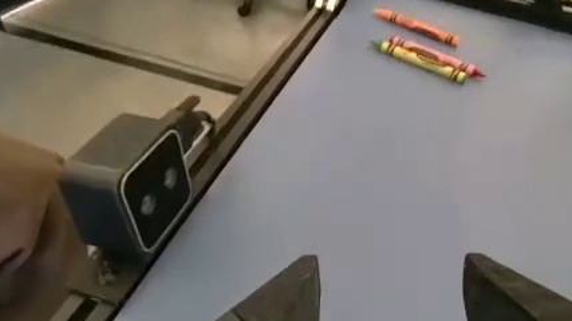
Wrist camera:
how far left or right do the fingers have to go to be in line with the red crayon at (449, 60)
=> 7.4 centimeters right.
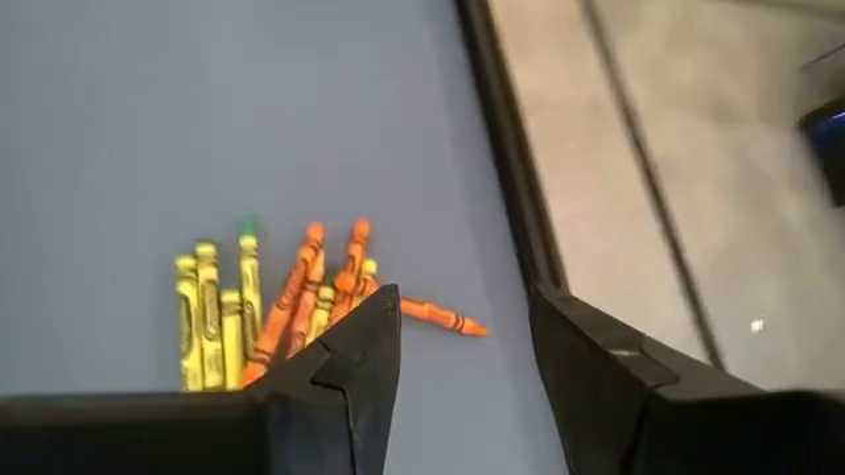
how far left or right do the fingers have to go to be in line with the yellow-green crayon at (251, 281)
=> 9.3 centimeters left.
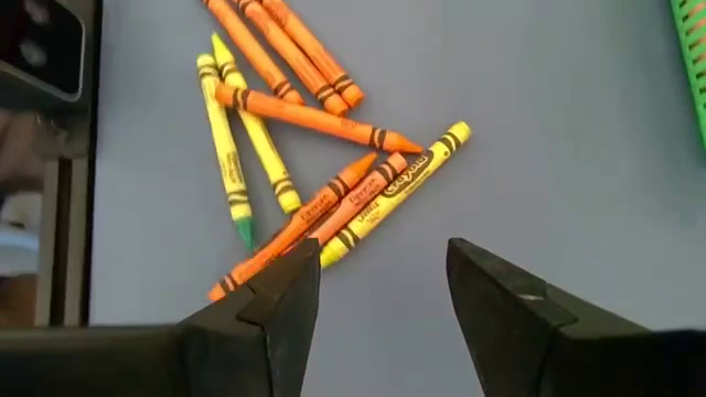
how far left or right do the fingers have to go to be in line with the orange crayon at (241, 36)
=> 6.3 centimeters left.
